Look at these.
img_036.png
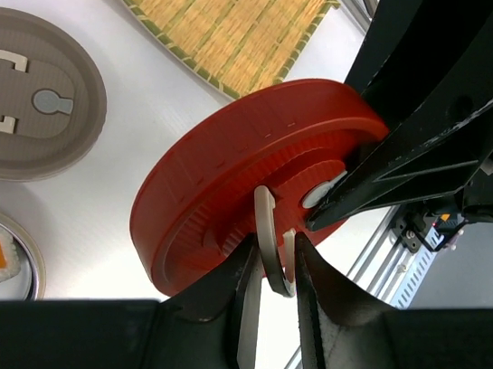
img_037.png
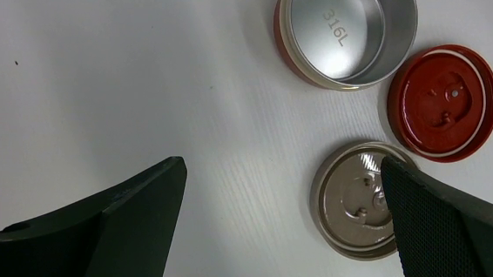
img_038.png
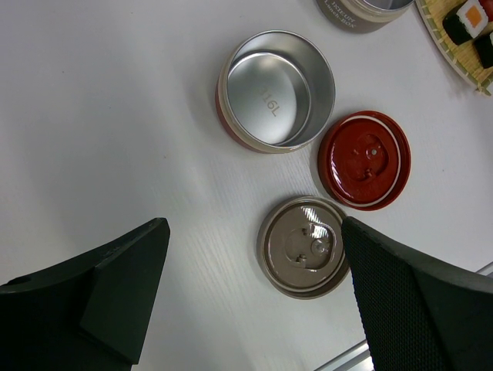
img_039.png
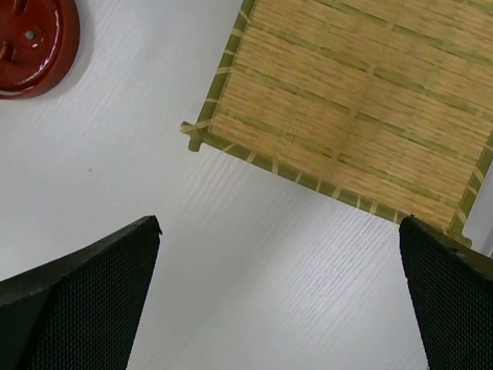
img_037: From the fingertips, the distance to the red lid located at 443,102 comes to 26.0 cm.
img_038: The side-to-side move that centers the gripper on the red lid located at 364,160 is 13.4 cm to the right.
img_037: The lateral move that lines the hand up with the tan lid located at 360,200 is 7.9 cm to the right.
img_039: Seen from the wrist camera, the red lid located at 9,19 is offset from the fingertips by 21.8 cm to the left.
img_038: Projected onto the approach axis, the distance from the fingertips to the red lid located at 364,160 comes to 17.6 cm.
